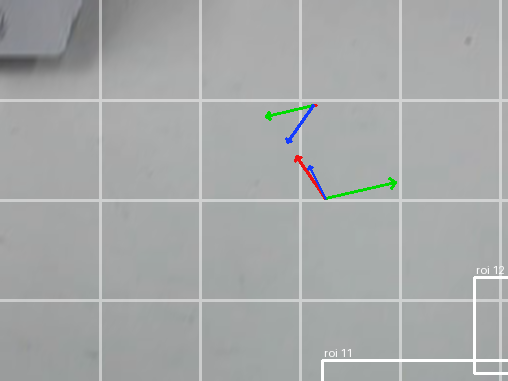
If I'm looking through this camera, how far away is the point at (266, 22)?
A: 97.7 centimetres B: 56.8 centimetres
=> B
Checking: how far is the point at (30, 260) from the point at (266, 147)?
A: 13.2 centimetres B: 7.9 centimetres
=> A
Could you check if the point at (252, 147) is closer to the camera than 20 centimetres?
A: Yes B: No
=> B
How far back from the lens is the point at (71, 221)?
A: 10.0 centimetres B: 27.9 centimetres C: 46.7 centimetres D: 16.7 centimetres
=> C
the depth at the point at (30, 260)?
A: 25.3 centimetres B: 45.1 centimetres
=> B
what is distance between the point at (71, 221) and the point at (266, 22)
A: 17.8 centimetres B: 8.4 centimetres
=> A
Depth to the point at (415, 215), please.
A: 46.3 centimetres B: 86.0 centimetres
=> A
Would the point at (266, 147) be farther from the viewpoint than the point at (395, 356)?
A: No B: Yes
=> B
